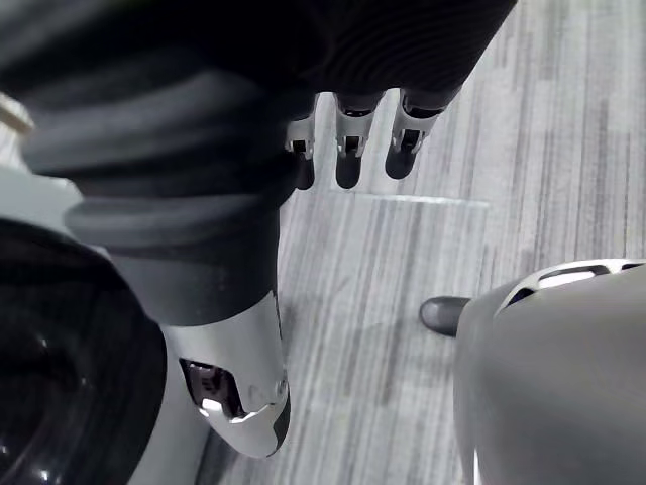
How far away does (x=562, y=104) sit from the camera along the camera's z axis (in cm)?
56.5

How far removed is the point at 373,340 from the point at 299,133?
1.645ft

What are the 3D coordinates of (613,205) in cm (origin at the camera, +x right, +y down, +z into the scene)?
(49.9, -8.0, 50.5)

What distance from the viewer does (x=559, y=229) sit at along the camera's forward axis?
0.521 metres

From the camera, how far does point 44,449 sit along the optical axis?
13.66 inches

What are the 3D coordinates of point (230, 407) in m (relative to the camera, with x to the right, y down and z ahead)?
(-0.021, 0.038, 0.075)

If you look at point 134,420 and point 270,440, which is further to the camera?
point 134,420

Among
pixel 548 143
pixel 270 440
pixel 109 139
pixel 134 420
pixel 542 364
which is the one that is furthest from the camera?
pixel 548 143

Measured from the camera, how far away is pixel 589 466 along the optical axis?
0.331 feet

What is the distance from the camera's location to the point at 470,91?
0.623 meters

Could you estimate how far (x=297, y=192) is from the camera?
0.695 metres

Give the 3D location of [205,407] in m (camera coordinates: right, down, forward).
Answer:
(-0.027, 0.038, 0.075)

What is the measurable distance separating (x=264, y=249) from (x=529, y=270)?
23.31 inches

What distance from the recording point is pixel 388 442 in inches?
20.82

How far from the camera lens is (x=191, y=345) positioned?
67 mm

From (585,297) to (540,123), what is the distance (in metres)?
0.584

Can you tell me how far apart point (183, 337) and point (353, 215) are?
1.938 feet

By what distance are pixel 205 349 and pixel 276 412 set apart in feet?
0.101

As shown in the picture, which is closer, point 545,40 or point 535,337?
point 535,337

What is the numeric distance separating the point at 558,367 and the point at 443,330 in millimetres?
431

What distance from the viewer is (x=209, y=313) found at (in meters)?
0.065

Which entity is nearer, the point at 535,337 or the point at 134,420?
the point at 535,337

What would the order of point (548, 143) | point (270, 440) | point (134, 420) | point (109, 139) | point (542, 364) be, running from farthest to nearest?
point (548, 143) → point (134, 420) → point (542, 364) → point (270, 440) → point (109, 139)
